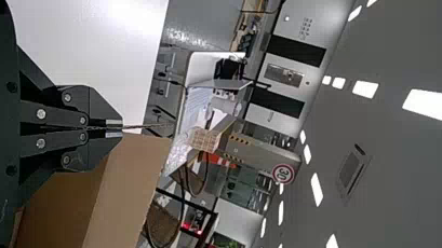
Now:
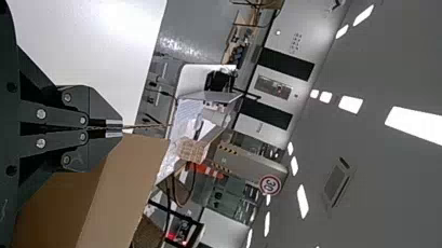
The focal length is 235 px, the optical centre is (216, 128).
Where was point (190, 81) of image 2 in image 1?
[199, 69]
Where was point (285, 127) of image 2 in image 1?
[297, 116]
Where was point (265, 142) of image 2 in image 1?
[277, 132]
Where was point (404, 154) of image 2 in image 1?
[424, 138]
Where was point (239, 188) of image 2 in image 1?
[252, 177]
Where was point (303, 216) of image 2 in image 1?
[317, 204]
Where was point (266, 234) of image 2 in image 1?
[280, 223]
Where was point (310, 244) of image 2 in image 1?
[325, 232]
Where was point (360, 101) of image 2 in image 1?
[375, 86]
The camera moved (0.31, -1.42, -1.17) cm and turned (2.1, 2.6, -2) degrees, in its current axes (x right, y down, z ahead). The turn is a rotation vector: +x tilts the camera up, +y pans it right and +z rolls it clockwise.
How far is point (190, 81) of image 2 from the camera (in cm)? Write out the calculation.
Same point in image 1: (199, 69)
Lens distortion: small
Corrected for the turn = (199, 69) rotated by (-2.1, -2.6, 2) degrees = (190, 77)
Disparity in y = 77 - 81 = -4 px, too small to triangulate
Depth by eye: about 113.9 cm
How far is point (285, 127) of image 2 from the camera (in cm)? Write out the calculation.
Same point in image 1: (297, 116)
Lens distortion: small
Corrected for the turn = (297, 116) rotated by (-2.1, -2.6, 2) degrees = (285, 127)
Disparity in x = 285 - 285 = 0 px, too small to triangulate
Depth by eye: about 1053.1 cm
